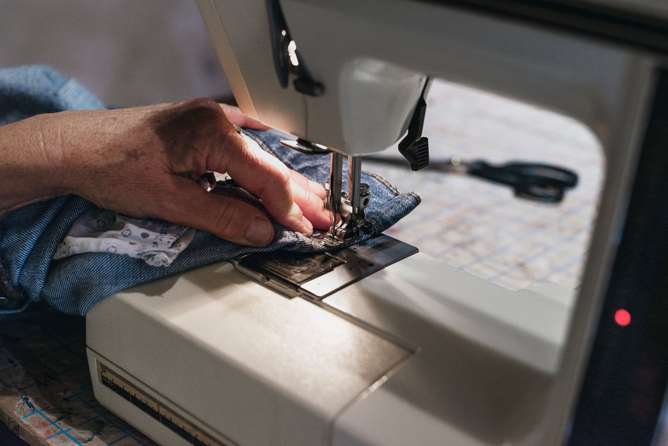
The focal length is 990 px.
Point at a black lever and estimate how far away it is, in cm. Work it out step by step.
Position in the image: (415, 136)
Edges: (413, 170), (427, 79)
Span in the image = √((427 - 413)² + (170 - 79)²) = 92 px
Real span ≈ 4.7 cm
Distance = focal length · real span / span in the image = 990 · 4.7 / 92 = 50.6 cm
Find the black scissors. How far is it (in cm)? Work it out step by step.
Position in the image: (512, 176)
Edges: (370, 156), (576, 184)
Span in the image = √((576 - 370)² + (184 - 156)²) = 208 px
Real span ≈ 17.6 cm
Distance = focal length · real span / span in the image = 990 · 17.6 / 208 = 83.8 cm
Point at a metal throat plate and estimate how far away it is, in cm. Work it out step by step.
Position in the image: (322, 266)
Edges: (236, 269), (417, 251)
Span in the image = √((417 - 236)² + (269 - 251)²) = 182 px
Real span ≈ 9.3 cm
Distance = focal length · real span / span in the image = 990 · 9.3 / 182 = 50.6 cm
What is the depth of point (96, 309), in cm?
49.0
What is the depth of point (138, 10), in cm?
102.5
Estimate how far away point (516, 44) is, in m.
0.389
